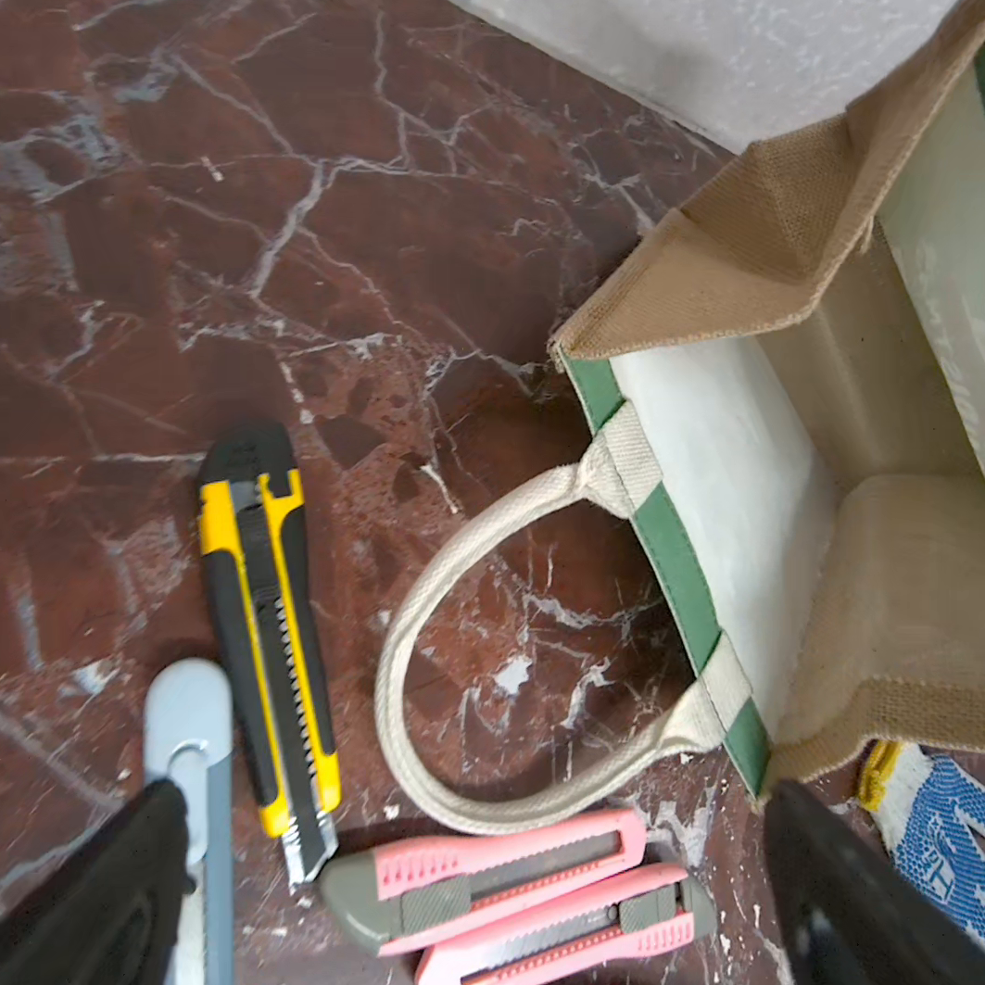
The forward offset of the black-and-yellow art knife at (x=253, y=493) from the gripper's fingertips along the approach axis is 14.8 cm.
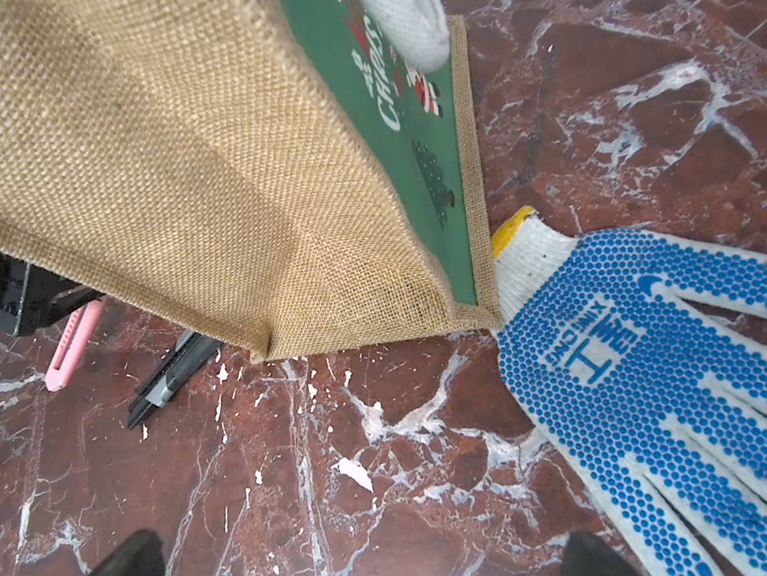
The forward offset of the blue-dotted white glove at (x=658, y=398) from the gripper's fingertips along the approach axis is 12.7 cm.
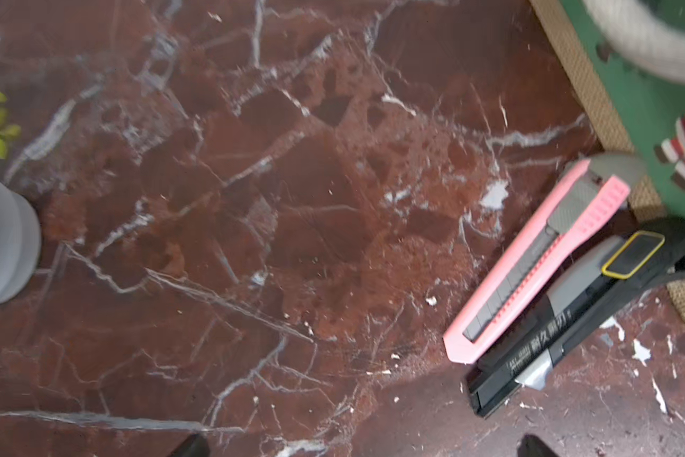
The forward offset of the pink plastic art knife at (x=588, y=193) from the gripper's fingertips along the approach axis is 14.5 cm.
